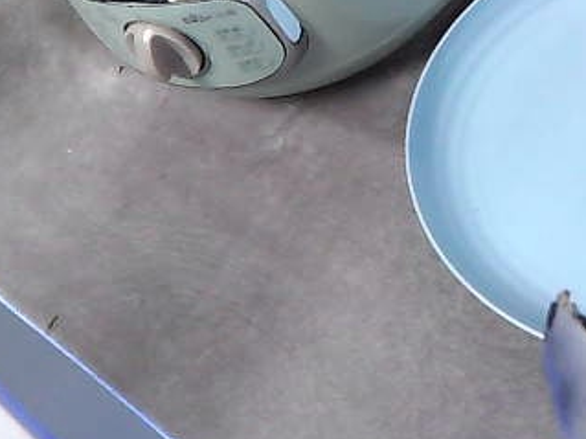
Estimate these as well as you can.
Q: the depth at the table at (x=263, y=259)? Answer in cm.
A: 41.9cm
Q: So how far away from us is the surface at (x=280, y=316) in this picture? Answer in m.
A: 0.405m
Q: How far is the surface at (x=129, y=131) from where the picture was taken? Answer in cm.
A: 48.6cm
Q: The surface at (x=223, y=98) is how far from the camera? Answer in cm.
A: 46.7cm
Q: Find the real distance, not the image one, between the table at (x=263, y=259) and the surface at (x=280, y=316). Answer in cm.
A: 3.2cm
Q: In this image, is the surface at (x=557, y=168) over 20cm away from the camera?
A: Yes
